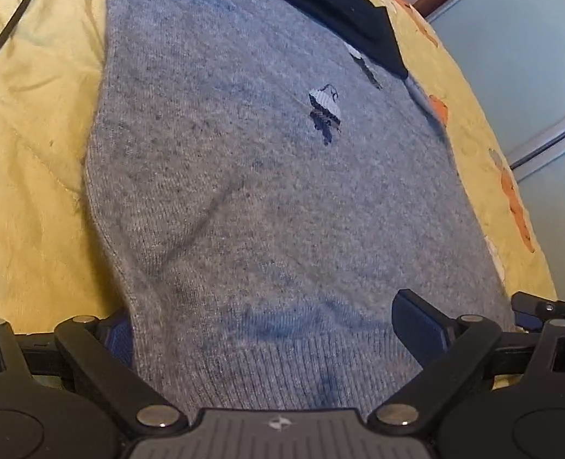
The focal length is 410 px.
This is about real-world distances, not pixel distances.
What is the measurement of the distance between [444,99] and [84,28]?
0.59 meters

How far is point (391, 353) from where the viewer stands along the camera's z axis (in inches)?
8.38

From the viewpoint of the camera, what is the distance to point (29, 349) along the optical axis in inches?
3.24

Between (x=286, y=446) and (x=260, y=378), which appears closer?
(x=286, y=446)

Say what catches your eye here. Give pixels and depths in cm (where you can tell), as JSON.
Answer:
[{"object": "grey knitted sweater", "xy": [263, 184], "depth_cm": 21.5}, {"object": "black cable", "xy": [16, 17]}]

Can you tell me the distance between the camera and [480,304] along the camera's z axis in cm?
34.9

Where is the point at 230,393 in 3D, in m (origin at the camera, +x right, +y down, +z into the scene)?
(-0.019, 0.063, 0.146)

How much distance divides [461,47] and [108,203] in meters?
1.55

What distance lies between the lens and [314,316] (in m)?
0.19

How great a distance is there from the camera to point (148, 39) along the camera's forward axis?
197 mm

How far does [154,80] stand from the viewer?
190 mm

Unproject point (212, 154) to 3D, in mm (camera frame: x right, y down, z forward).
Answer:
(-35, -37, 198)

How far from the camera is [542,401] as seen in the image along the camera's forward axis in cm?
5.8

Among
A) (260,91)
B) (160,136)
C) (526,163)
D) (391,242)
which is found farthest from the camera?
(526,163)

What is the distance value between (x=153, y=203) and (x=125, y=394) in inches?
4.18

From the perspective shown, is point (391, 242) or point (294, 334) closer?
point (294, 334)

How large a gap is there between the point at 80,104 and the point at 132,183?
0.04m

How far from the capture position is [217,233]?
0.18 meters
